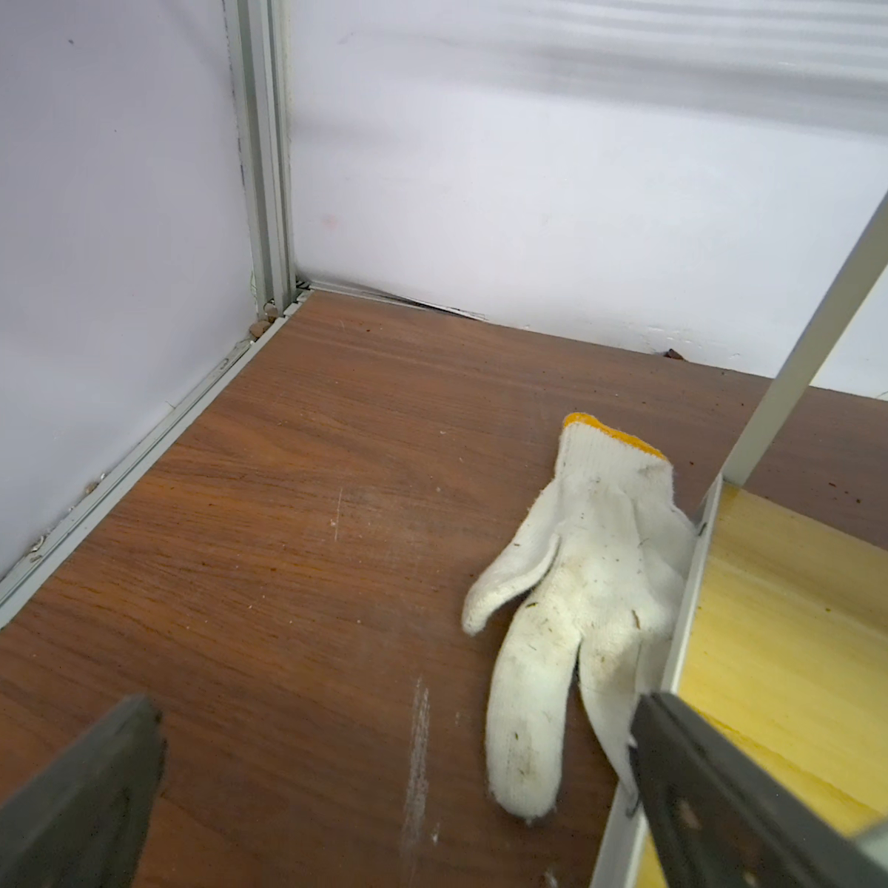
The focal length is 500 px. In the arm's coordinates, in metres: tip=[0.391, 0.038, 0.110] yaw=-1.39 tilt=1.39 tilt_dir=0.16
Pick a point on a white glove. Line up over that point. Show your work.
White glove: pixel (603, 544)
Going straight down, the gripper lands at: (368, 883)
Gap right in the image ≈ 0.106 m
Gap up in the image ≈ 0.114 m
Image right, in the arm's axes = (cos(yaw), sin(yaw)) = (cos(-1.39), sin(-1.39)) = (0.180, -0.984)
Image up, in the arm's axes = (-sin(yaw), cos(yaw)) = (0.984, 0.180)
Move = gap right * image right + gap up * image up = 0.106 * (0.180, -0.984) + 0.114 * (0.984, 0.180) = (0.131, -0.084) m
New position = tip + move = (0.391, 0.038) + (0.131, -0.084) = (0.522, -0.046) m
Distance to move = sqrt(0.131^2 + (-0.084)^2) = 0.156 m
Lined up before moving (within 0.02 m)? 0.156 >= 0.02, so no
